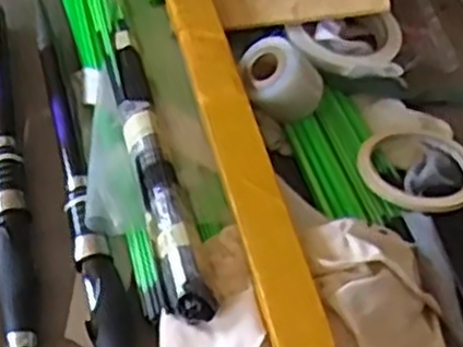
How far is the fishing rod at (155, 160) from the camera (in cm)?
60.5
